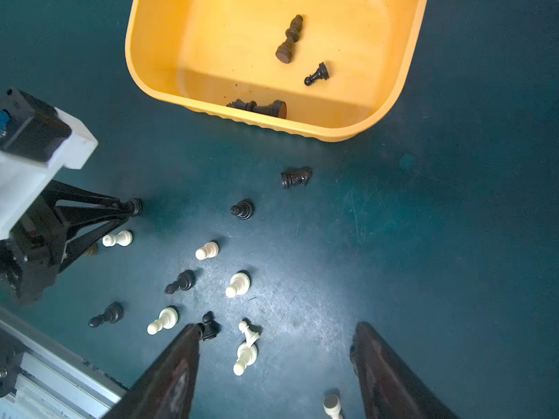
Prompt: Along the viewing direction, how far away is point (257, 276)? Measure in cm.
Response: 25.9

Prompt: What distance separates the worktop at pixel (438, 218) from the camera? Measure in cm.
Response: 23.1

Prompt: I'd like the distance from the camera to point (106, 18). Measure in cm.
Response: 29.8

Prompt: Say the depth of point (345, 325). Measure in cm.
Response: 24.4

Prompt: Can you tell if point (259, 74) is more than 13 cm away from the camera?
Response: Yep.

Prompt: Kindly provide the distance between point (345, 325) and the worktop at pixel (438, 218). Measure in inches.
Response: 5.2

